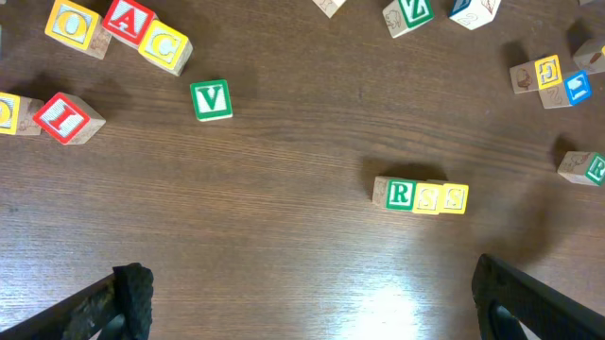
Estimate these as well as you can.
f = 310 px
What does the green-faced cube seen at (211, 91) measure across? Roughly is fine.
29 millimetres
